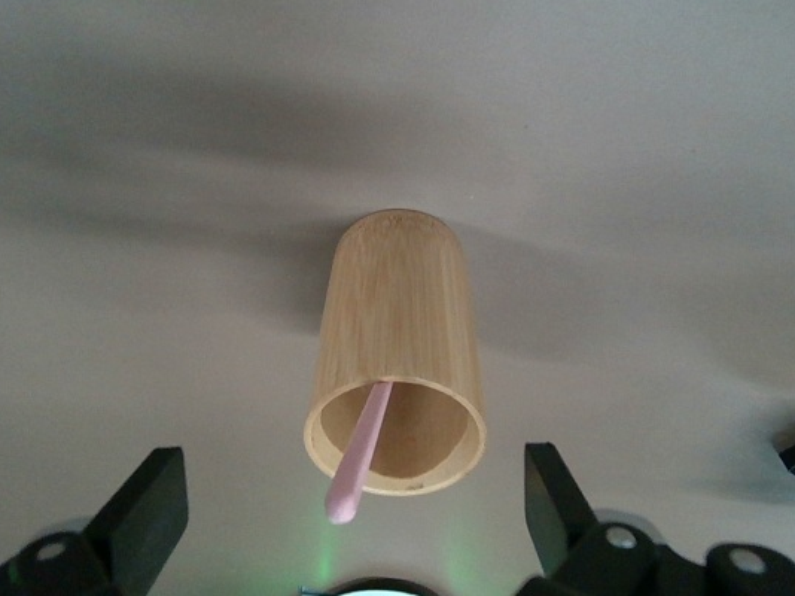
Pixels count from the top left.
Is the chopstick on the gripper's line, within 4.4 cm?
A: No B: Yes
B: Yes
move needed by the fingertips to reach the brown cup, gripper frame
Right by 1.2 cm, up by 0.3 cm and forward by 8.5 cm.
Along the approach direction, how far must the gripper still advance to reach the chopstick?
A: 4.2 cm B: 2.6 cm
A: 4.2 cm
